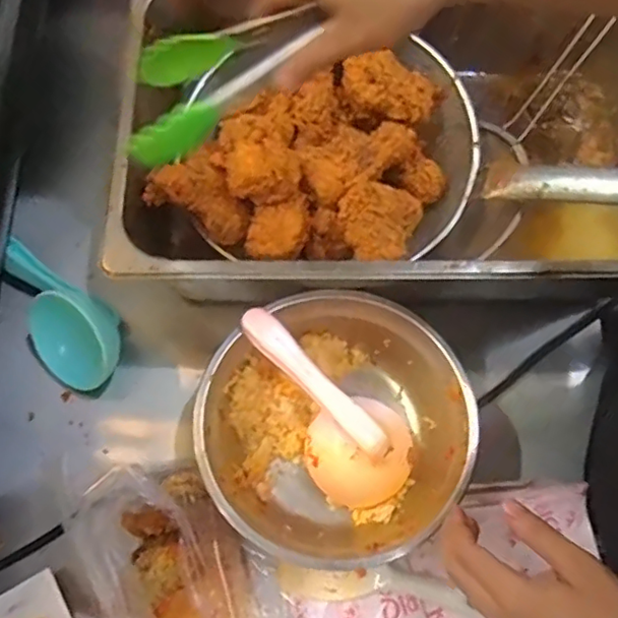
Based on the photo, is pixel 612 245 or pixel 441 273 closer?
pixel 441 273

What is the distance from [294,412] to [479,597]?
229 millimetres

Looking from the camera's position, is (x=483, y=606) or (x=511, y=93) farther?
(x=511, y=93)

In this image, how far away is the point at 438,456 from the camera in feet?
1.735

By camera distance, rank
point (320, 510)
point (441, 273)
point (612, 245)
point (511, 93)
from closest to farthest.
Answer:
point (441, 273)
point (320, 510)
point (612, 245)
point (511, 93)

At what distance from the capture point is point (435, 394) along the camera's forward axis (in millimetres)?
553

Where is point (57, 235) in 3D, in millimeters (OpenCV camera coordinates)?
(-406, -119, 979)

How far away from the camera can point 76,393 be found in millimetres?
591

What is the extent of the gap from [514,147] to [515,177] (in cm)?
5.9

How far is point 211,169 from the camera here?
55.2 cm

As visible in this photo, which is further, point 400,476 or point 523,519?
point 400,476

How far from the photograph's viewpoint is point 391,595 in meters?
0.527

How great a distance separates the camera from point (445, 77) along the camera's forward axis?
60.9 centimetres

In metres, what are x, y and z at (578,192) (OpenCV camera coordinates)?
(0.229, -0.099, 0.514)

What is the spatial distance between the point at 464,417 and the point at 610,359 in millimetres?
180

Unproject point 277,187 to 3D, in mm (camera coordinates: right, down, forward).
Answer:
(-28, -108, 540)

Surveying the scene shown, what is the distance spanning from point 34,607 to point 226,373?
0.241 meters

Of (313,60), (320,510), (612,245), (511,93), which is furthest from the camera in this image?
(511,93)

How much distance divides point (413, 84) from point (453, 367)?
277 millimetres

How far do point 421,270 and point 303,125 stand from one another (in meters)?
0.205

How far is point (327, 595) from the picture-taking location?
528 mm

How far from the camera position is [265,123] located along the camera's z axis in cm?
56.0

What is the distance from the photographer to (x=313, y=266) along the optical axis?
490 mm
